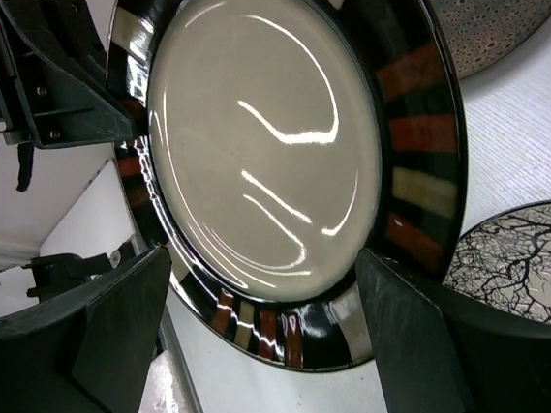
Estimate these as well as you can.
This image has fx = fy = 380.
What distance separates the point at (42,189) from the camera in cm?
69.3
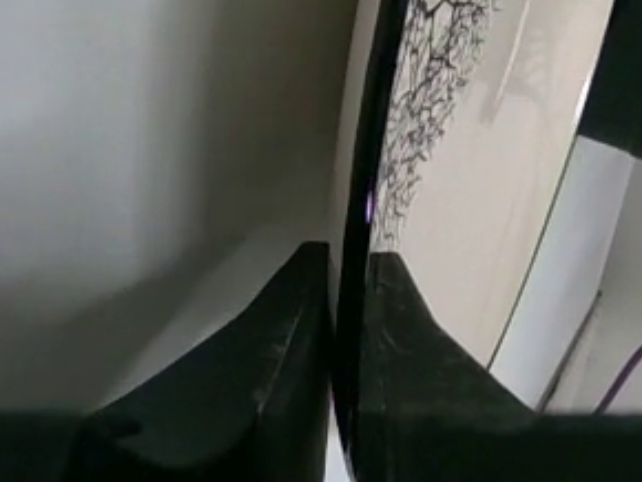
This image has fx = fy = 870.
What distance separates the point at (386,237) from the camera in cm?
15.6
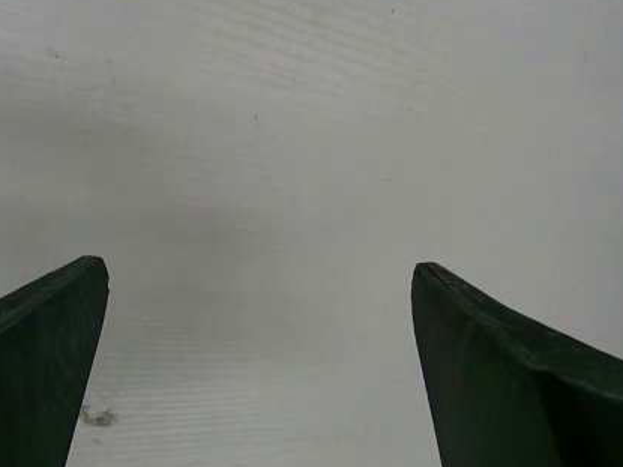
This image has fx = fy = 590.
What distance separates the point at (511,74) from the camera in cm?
29.2
